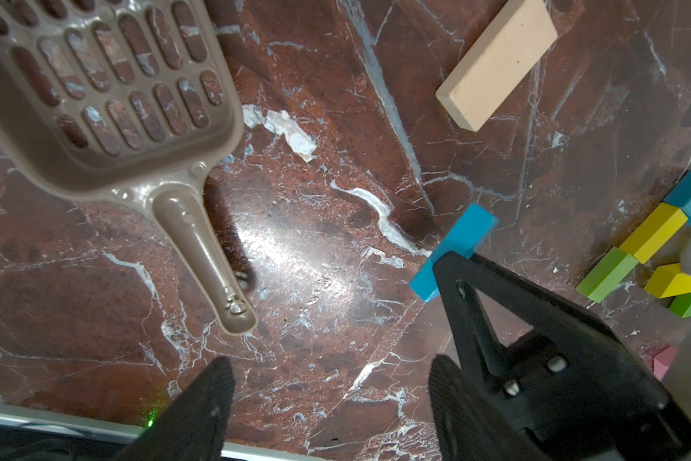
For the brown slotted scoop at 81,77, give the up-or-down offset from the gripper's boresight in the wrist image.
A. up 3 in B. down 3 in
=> A.
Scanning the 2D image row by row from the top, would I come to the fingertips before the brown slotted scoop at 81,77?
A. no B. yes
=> A.
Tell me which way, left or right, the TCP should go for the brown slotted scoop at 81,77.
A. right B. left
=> B.
